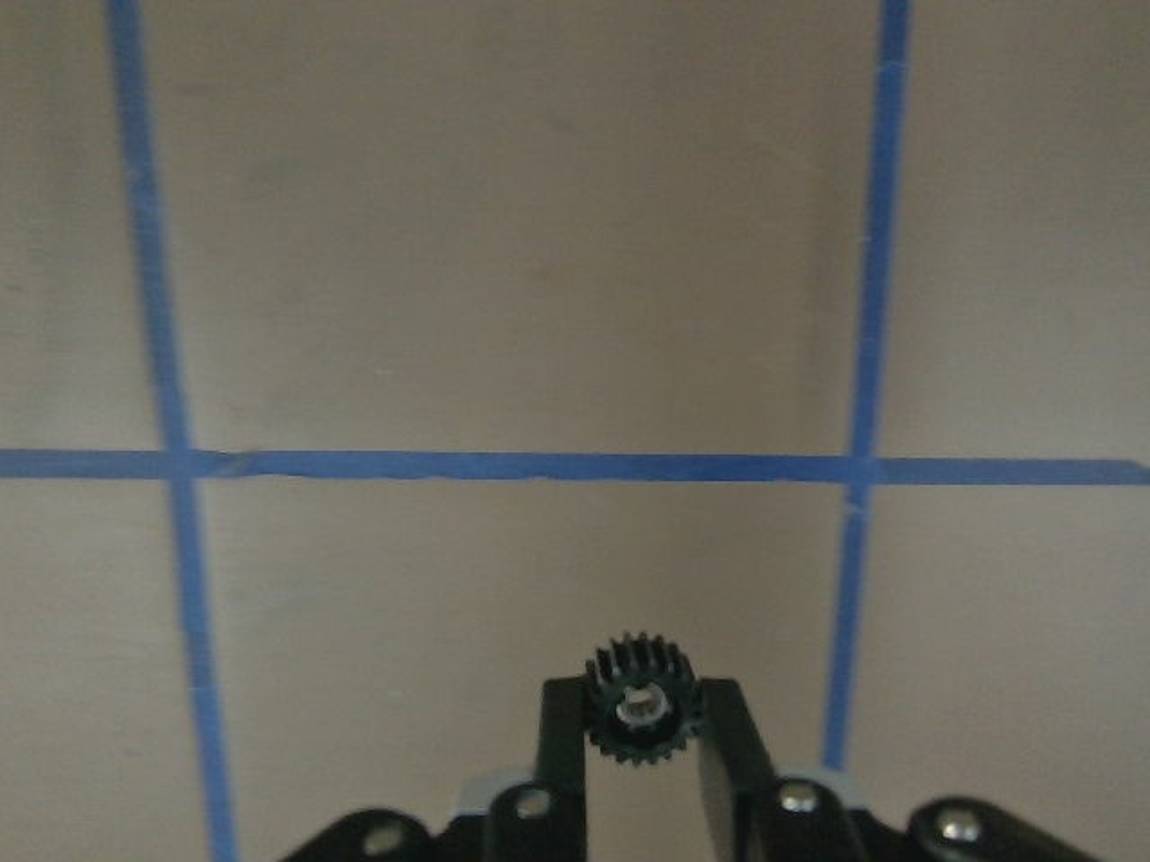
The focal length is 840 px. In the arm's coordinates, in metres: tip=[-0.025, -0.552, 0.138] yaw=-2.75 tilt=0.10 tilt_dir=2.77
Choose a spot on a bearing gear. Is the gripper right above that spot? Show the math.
Bearing gear: pixel (644, 704)
Going straight down, the gripper lands at: (640, 731)
Gap right in the image ≈ 0.000 m
Gap up in the image ≈ 0.010 m
Image right, in the arm's axes = (cos(yaw), sin(yaw)) = (cos(-2.75), sin(-2.75)) = (-0.924, -0.382)
Image up, in the arm's axes = (-sin(yaw), cos(yaw)) = (0.382, -0.924)
Move = gap right × image right + gap up × image up = 0.000 × (-0.924, -0.382) + 0.010 × (0.382, -0.924) = (0.004, -0.009) m
Target = tip + move = (-0.025, -0.552) + (0.004, -0.009) = (-0.021, -0.561) m
Length of the move = √(0.004² + (-0.009)²) = 0.010 m
Lined up (within 0.02 m)? 0.010 < 0.02, so yes
